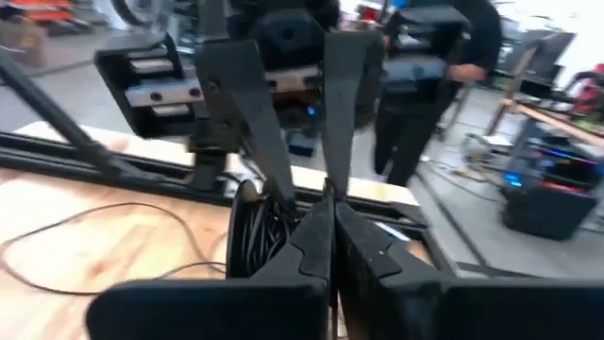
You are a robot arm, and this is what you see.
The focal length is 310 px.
> What's the z-distance of the person at [426, 85] from the camera? No need to be exact. Don't use digits.
one hundred eighty-six millimetres
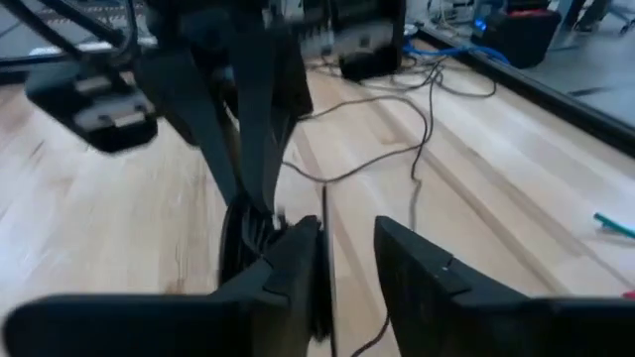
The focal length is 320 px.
> What's the z-distance of point [479, 89] from the camera? No need to be exact. Don't use digits.
four hundred forty-four millimetres
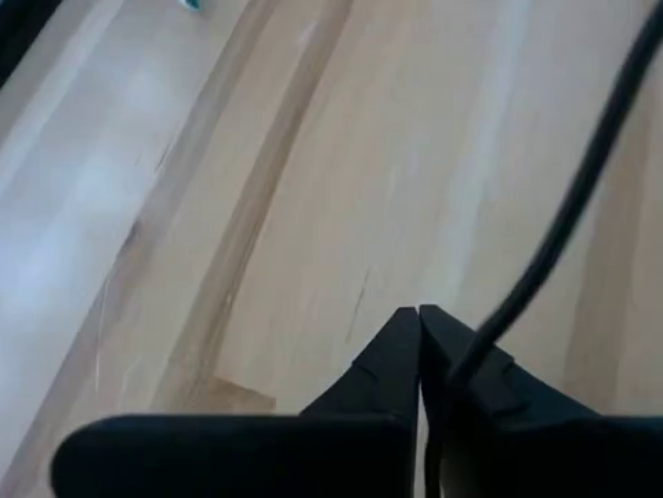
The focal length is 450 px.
> What's the z-distance of point [301, 237] from the camera? No need to be exact. Don't use digits.
one hundred fifty-five millimetres
